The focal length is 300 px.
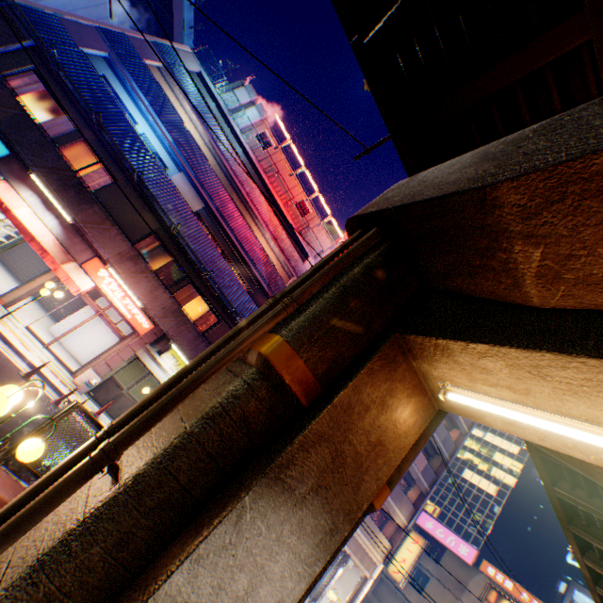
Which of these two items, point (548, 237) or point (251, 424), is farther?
point (251, 424)

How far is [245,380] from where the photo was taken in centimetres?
371

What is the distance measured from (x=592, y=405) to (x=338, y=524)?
9.88 ft

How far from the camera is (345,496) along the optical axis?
380 centimetres

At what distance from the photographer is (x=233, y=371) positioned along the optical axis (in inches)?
160

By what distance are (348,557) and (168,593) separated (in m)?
23.8

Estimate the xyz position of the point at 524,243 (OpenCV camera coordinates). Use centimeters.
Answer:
(214, -56, 290)

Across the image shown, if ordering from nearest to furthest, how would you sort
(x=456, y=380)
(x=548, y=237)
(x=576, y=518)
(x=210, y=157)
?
(x=548, y=237) → (x=456, y=380) → (x=576, y=518) → (x=210, y=157)

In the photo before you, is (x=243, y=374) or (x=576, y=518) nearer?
(x=243, y=374)

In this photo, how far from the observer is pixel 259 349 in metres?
3.91

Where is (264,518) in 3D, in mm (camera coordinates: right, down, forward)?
(-403, 2351, 3264)

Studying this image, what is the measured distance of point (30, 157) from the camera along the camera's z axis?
1181 cm

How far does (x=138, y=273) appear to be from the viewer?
13.7m

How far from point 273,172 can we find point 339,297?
23.0m

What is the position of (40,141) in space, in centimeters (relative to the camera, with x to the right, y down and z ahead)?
(-1036, -633, 1195)

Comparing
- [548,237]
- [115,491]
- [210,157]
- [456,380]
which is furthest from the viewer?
[210,157]

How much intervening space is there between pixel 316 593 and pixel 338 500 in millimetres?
23232

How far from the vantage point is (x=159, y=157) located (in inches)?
668

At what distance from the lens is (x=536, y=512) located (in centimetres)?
5019

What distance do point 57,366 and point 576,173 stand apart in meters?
17.0

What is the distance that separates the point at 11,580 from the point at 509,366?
5.11 m

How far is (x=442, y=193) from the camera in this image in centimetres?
349
